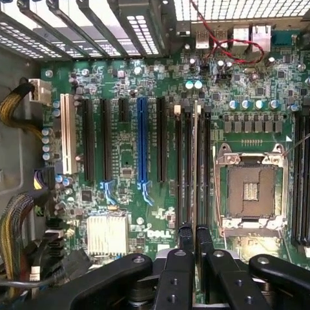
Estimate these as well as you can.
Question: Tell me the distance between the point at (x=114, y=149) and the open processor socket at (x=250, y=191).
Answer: around 154 mm

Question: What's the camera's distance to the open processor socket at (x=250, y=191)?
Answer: around 265 mm

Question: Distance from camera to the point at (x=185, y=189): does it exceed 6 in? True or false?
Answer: true

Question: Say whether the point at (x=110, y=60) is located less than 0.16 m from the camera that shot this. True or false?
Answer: false

